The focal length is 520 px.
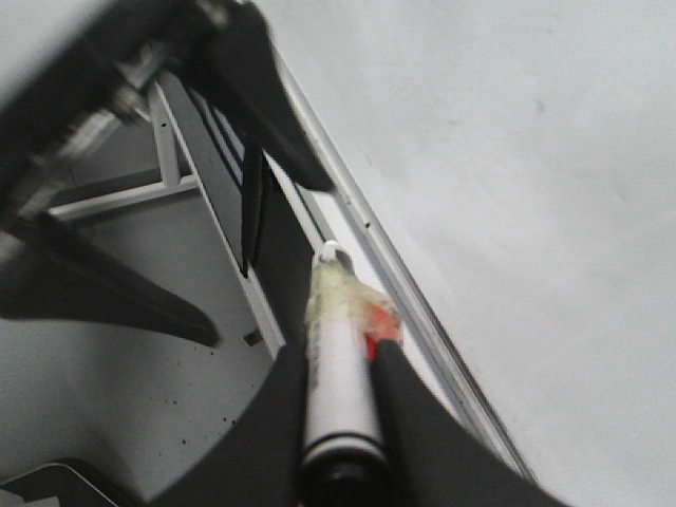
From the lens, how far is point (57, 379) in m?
1.032

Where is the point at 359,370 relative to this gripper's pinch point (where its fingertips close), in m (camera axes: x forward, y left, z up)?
(-0.018, -0.003, 0.007)

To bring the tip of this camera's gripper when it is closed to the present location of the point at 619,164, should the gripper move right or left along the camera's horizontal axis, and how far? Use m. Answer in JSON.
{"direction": "right", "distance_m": 0.079}

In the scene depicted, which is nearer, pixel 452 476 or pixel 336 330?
pixel 452 476

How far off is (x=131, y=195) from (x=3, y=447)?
0.568m

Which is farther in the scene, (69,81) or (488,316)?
(488,316)

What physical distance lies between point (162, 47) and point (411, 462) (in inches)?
5.26

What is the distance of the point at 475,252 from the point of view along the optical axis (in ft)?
0.725

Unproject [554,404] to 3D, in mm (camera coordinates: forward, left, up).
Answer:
(206, -84, -64)

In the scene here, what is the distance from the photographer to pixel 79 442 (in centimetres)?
97.0

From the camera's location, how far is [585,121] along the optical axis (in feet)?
0.510

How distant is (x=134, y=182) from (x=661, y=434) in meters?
1.204

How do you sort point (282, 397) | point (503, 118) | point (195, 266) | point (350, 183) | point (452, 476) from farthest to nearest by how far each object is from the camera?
1. point (195, 266)
2. point (350, 183)
3. point (503, 118)
4. point (282, 397)
5. point (452, 476)

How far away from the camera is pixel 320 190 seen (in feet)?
0.595

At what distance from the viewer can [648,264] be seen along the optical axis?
0.151m

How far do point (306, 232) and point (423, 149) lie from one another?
0.202 meters

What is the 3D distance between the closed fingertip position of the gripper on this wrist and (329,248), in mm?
67

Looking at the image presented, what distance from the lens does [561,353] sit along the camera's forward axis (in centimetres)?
19.3

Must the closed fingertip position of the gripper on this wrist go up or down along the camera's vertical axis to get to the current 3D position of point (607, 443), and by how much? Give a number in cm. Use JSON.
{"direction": "down", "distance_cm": 4.0}

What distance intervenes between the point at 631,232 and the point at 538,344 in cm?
6.6

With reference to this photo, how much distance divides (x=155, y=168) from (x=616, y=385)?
3.800ft

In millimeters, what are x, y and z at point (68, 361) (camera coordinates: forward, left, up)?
(1057, 555, -242)

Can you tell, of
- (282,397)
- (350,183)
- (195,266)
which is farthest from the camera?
(195,266)

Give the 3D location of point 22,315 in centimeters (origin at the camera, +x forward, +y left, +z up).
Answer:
(13.5, 8.3, -1.9)

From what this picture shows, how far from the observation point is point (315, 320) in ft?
0.417

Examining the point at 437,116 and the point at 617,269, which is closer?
the point at 617,269

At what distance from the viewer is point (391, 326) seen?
0.437 ft
